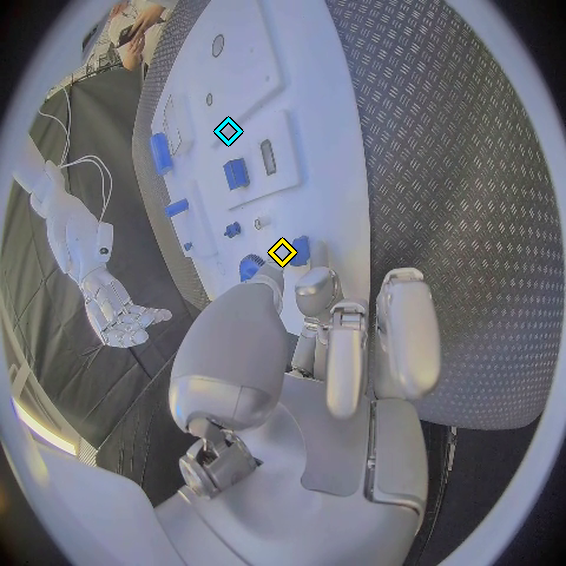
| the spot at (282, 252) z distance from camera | 6.8 inches. |
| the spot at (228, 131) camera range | 5.2 inches. |
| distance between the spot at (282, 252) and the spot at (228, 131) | 4.8 inches. |
